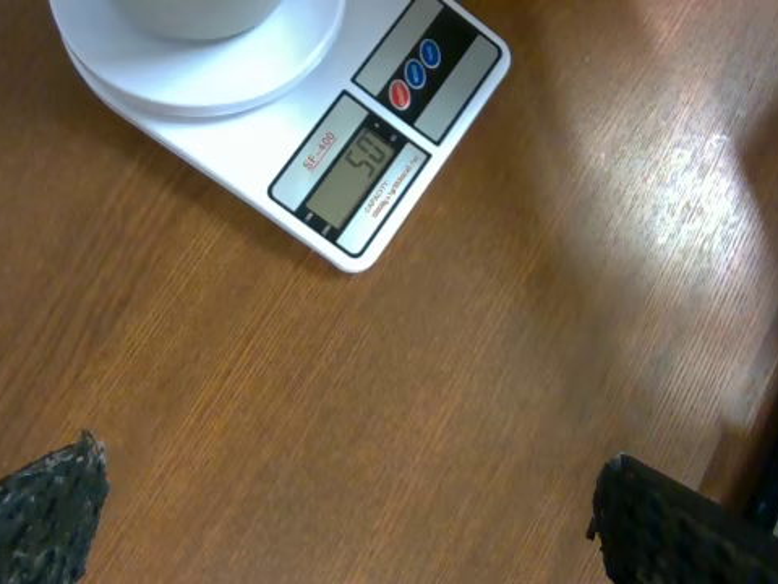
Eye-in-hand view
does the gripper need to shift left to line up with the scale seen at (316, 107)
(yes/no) yes
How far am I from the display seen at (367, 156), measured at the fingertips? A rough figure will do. 8 inches
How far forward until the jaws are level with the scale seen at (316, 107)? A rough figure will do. 8 inches
